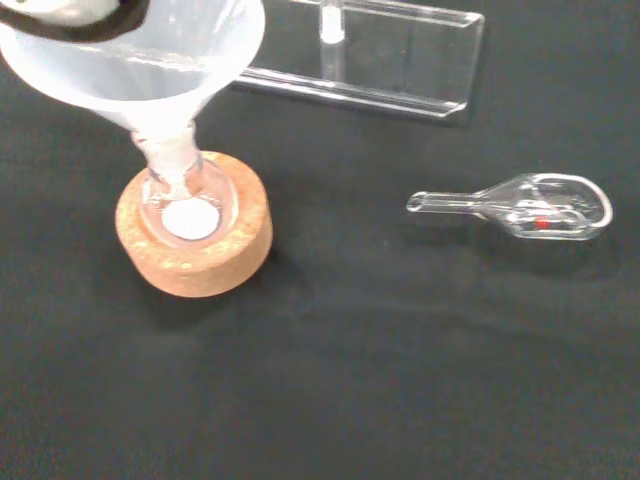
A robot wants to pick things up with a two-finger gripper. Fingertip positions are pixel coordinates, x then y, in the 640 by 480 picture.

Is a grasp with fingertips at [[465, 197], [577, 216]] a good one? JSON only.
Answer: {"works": false, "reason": "too_narrow"}

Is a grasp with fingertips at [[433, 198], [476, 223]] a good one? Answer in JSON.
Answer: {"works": false, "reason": "finger_hits_object"}

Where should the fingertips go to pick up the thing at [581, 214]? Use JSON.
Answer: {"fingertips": [[511, 167], [524, 252]]}

